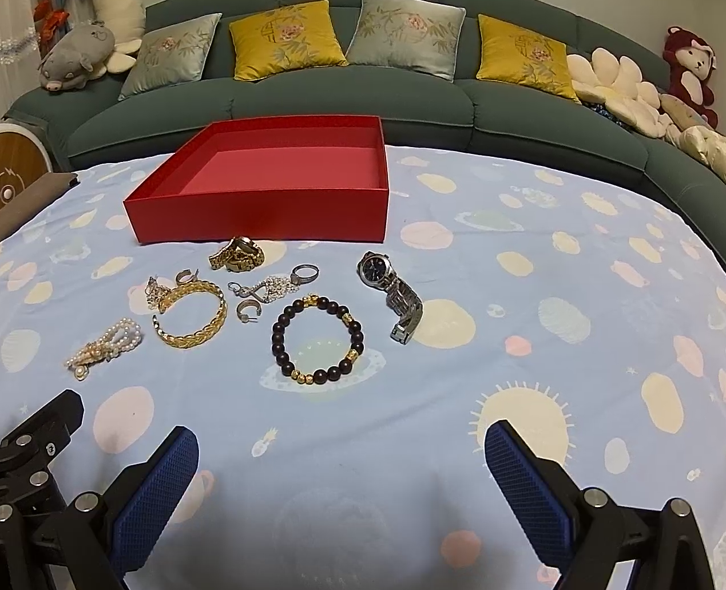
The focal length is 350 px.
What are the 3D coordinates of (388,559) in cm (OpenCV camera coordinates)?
(1.4, 11.9, 12.6)

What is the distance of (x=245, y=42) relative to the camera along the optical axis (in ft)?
3.471

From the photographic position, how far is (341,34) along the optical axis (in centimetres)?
114.2

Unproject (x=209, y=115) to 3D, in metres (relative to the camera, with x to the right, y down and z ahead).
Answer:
(-0.448, -0.552, 0.893)

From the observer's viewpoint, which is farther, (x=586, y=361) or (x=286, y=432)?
(x=586, y=361)

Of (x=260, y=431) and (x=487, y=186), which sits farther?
(x=487, y=186)

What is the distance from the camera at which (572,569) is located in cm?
4.2

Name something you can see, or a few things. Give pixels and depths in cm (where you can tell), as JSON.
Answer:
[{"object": "empty red box", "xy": [270, 180], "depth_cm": 38.5}, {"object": "pearl bracelet", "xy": [105, 347]}, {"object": "gold watch", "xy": [238, 254], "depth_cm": 26.8}, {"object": "dark bead bracelet", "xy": [318, 339]}, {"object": "silver watch", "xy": [393, 297], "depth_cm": 24.6}, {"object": "gold bangle", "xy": [193, 315]}]

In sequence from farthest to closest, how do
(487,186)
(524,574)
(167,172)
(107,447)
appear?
1. (487,186)
2. (167,172)
3. (107,447)
4. (524,574)

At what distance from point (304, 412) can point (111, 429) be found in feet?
0.401

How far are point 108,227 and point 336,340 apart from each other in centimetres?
31.0

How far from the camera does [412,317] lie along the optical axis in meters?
0.228

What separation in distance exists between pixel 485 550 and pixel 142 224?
0.360m

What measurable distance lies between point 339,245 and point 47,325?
275 mm

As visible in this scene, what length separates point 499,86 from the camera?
0.998 metres

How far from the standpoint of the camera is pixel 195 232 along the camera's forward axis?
0.289 m

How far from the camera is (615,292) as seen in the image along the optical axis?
270 mm

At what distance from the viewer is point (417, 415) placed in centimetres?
18.3
